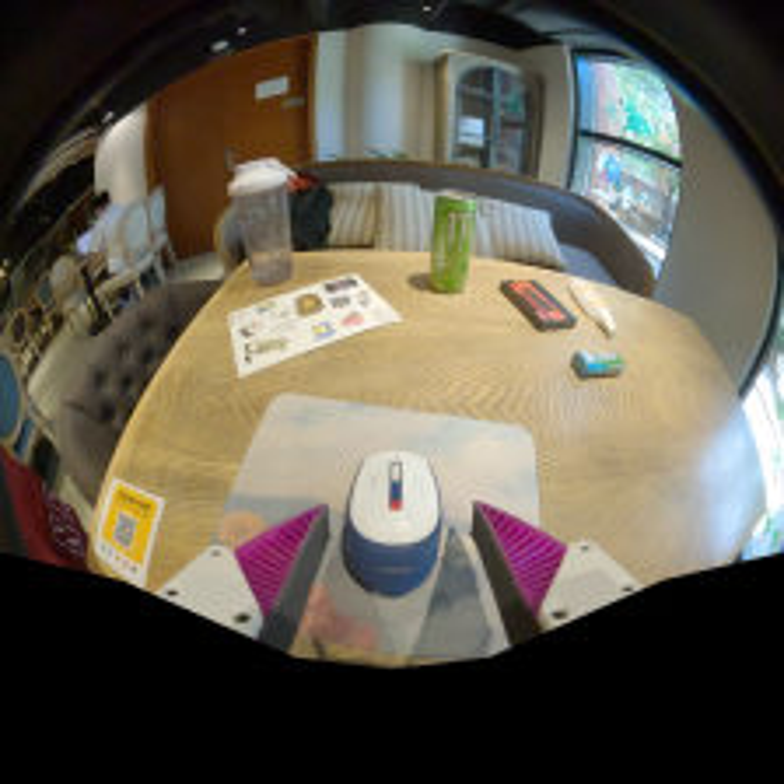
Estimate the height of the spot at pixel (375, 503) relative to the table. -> 4.8 cm.
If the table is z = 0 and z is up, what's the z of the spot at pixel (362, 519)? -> 4.9 cm.
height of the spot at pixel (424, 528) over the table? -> 5.1 cm.
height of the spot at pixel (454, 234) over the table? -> 9.6 cm.
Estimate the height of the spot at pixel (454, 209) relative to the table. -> 13.2 cm.
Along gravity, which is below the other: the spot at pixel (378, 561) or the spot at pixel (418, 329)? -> The spot at pixel (418, 329).
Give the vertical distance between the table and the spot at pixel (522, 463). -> 0.0 cm.
